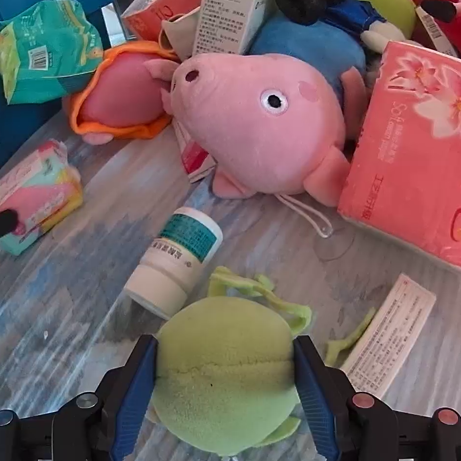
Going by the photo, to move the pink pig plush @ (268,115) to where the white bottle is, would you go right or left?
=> left
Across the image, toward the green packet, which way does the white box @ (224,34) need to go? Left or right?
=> left
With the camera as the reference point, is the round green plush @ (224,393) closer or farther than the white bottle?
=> closer
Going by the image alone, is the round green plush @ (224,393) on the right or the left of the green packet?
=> right
